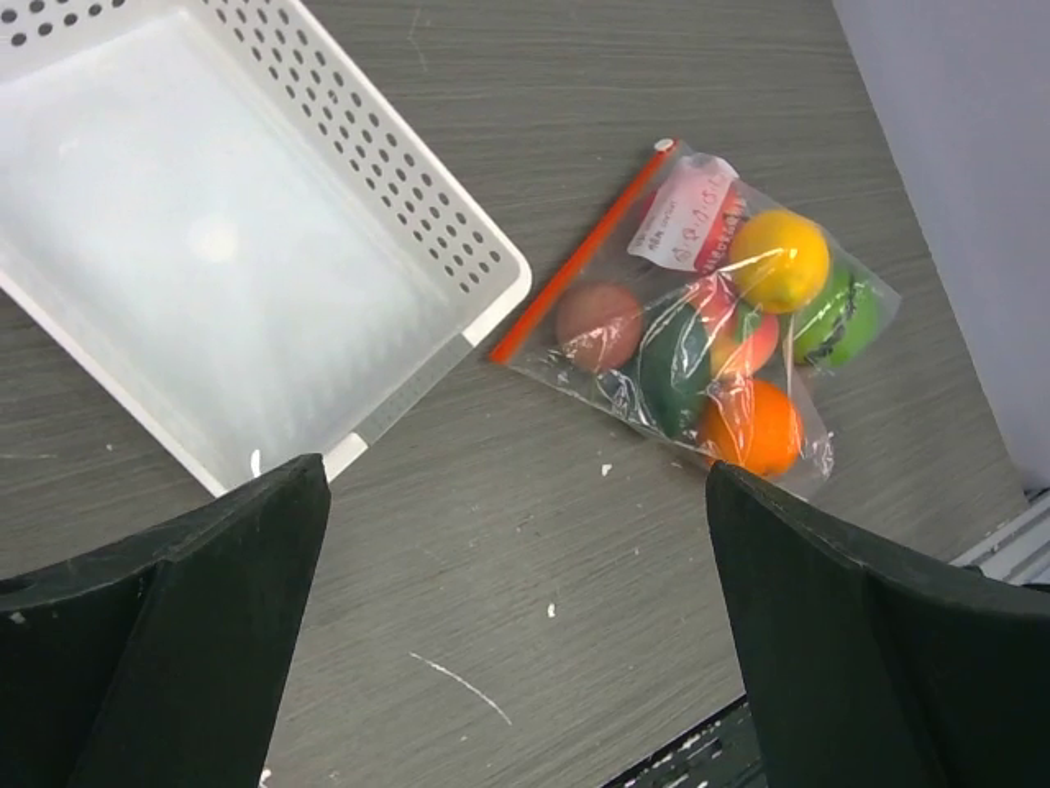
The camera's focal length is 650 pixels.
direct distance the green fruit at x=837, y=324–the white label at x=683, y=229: 14 centimetres
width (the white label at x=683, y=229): 6 centimetres
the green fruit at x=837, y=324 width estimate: 7 centimetres
